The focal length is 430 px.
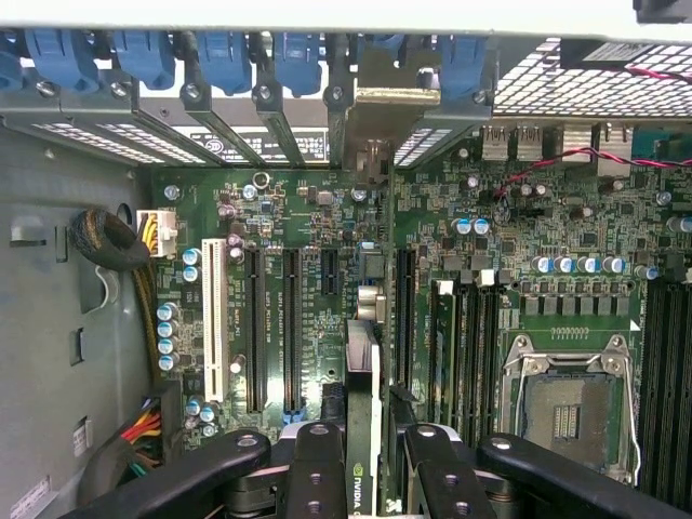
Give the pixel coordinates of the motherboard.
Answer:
(487, 239)

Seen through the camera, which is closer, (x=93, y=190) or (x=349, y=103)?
(x=349, y=103)

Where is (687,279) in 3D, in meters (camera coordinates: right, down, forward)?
(0.182, 0.008, 0.224)

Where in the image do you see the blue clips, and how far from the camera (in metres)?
(228, 55), 0.105 metres

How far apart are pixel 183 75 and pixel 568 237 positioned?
0.689 ft

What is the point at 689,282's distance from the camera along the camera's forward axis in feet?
0.73

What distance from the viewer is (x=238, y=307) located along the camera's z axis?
0.23 m

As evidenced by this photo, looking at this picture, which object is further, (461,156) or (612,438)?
(612,438)

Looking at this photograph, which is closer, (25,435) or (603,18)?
(603,18)

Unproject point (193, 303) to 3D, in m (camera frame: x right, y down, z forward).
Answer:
(-0.082, 0.021, 0.229)

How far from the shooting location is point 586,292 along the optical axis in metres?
0.24

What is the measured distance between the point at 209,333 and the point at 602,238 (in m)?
0.22

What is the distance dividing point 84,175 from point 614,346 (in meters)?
0.28

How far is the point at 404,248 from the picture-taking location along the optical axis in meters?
0.23

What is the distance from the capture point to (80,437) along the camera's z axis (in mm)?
177

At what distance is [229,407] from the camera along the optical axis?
236 millimetres

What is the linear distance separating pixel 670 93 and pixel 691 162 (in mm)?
86

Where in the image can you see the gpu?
[362, 362]

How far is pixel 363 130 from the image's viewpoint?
14.2 cm

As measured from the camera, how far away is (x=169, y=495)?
0.08 meters
